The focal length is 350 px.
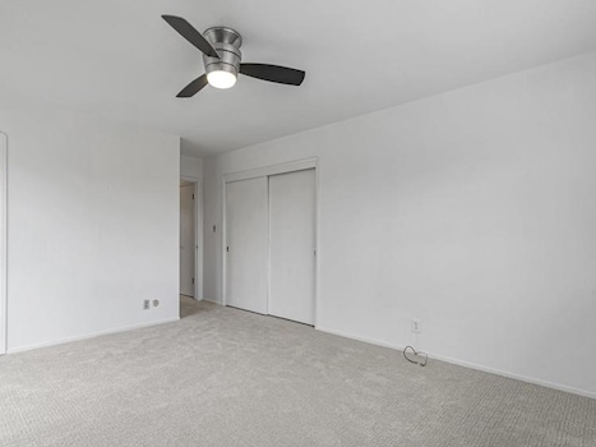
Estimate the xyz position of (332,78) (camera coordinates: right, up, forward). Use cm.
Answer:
(28, 121, 295)

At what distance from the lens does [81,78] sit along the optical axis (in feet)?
9.35

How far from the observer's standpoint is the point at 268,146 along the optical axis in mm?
4907

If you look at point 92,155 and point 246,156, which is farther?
point 246,156

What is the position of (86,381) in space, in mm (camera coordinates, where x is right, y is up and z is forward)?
(-1681, -1248, 2621)

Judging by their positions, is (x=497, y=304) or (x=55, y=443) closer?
(x=55, y=443)

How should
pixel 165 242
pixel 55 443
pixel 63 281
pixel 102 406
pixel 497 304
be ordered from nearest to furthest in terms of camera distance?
1. pixel 55 443
2. pixel 102 406
3. pixel 497 304
4. pixel 63 281
5. pixel 165 242

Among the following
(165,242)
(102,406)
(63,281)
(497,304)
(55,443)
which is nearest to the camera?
(55,443)

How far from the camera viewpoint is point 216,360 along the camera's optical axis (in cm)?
311

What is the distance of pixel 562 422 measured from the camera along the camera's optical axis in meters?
2.25

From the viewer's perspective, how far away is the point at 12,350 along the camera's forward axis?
318 centimetres

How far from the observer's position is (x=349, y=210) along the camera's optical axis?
3.99m

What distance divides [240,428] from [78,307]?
2.63m

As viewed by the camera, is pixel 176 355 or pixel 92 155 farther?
pixel 92 155

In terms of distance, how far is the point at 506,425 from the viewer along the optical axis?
2.19m

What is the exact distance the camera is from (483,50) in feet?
8.46

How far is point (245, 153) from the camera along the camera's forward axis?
17.1ft

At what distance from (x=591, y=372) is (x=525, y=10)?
2.47 metres

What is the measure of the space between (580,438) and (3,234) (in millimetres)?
4722

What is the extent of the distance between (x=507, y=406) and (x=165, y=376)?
8.33 feet

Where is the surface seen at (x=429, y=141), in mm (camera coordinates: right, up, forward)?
(1246, 783, 3414)

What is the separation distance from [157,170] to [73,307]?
1871mm

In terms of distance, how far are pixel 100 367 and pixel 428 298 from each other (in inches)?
120
